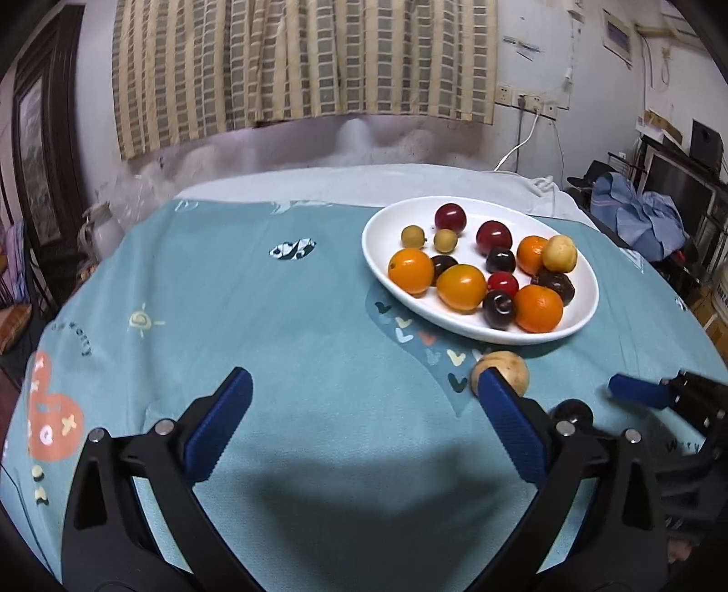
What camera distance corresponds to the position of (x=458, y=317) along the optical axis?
0.221m

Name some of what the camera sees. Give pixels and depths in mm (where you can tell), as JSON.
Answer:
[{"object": "tan fruit", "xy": [504, 366]}, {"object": "checked curtain", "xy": [295, 59], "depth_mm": 587}, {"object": "white oval plate", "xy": [386, 228], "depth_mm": 306}, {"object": "dark plum", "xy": [572, 411], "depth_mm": 131}, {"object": "teal printed tablecloth", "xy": [254, 318], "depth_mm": 225}]

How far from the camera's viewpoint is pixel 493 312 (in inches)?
7.79

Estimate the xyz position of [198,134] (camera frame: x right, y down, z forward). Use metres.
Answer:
(-0.603, -0.568, 0.777)

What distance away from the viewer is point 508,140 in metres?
0.920

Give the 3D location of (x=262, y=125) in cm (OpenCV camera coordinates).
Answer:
(-33.0, -53.6, 76.4)

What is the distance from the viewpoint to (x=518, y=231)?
32.2 centimetres

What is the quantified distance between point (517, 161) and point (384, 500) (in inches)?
48.75

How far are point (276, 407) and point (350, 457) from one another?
58 mm

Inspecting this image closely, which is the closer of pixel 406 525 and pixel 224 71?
pixel 406 525

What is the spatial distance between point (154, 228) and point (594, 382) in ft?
1.924

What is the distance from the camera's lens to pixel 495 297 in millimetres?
200

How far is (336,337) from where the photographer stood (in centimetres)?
21.1

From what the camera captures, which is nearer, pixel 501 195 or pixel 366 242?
pixel 366 242

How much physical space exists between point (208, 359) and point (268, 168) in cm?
95.4

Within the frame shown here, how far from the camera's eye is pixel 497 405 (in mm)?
90

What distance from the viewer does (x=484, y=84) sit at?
2.249 ft

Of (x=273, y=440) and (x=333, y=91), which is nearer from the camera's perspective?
(x=273, y=440)
